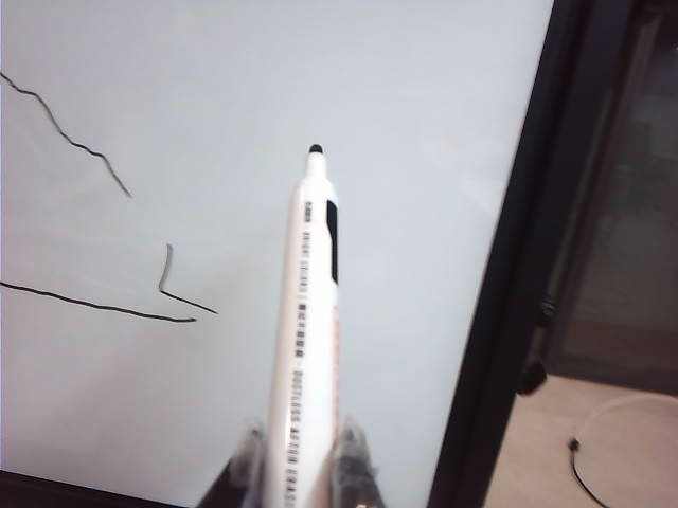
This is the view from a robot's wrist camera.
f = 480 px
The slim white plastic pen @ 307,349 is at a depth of 0.10 metres.
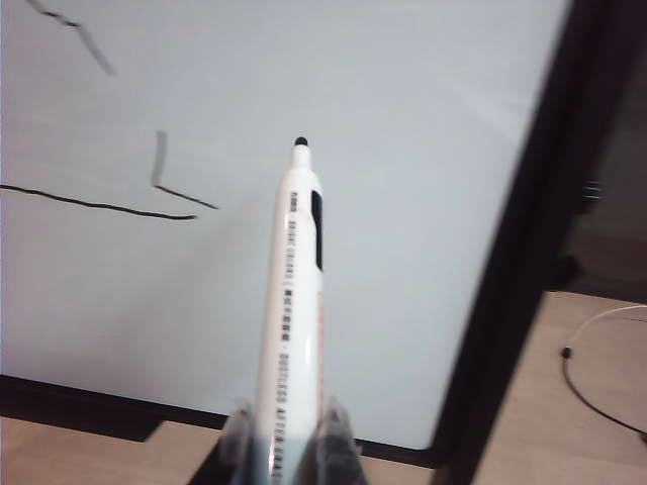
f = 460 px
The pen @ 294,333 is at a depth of 0.10 metres.
